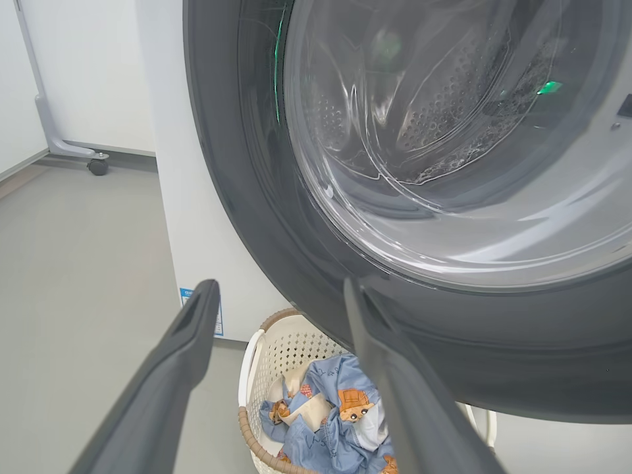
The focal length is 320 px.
the spot at x=338, y=73 camera distance - 30.9 cm.
front-most of the spot at x=28, y=303, the spot at x=188, y=282 - The spot at x=188, y=282.
the spot at x=312, y=448 distance from lens - 41.0 cm.
the spot at x=542, y=63 observed depth - 30.6 cm.
closest between the spot at x=496, y=97 and the spot at x=105, y=361 - The spot at x=496, y=97.
d(the spot at x=188, y=282, the spot at x=28, y=303) - 37.7 cm.
